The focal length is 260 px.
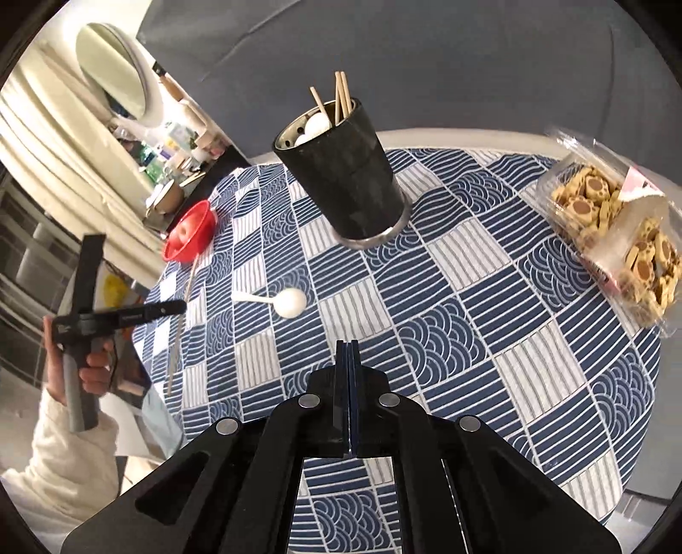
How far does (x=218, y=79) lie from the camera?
451 millimetres

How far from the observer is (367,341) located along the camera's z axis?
0.272 metres

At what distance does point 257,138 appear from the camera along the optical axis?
0.639 meters

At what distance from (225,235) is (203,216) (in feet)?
0.316

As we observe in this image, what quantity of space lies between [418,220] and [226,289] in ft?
1.103

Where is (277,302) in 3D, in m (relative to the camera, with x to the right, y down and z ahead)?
(-0.083, 0.026, 0.342)

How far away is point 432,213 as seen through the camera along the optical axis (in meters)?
0.312

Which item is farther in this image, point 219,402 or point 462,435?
point 219,402

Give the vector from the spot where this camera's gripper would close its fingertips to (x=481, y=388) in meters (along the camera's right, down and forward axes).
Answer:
(0.124, 0.057, 0.067)

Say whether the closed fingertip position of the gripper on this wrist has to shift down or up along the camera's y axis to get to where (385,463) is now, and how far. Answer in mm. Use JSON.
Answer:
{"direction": "down", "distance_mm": 130}

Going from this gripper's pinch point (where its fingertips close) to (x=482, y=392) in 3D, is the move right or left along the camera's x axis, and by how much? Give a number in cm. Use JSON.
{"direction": "right", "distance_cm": 12.5}

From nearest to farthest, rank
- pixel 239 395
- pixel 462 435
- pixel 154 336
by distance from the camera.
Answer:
pixel 462 435, pixel 239 395, pixel 154 336

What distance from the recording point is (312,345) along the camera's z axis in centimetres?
30.1

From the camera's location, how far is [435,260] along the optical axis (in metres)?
0.280

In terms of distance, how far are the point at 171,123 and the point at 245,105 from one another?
1.321 ft

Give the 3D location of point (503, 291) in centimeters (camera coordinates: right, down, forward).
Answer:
(16.3, 0.8, 22.6)

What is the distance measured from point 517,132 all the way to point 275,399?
0.519m

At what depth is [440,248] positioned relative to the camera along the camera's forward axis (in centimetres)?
28.3

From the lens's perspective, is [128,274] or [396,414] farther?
[128,274]

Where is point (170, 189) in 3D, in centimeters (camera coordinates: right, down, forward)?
(-50.8, -28.1, 63.1)

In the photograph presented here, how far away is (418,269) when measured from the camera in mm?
284

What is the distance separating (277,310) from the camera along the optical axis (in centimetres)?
34.2

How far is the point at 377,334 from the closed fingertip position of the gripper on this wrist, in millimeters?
148

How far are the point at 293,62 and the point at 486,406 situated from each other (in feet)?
1.932

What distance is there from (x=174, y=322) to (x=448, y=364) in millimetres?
530

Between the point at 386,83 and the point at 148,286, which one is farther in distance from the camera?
the point at 148,286

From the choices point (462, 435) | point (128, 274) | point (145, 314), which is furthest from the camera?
point (128, 274)
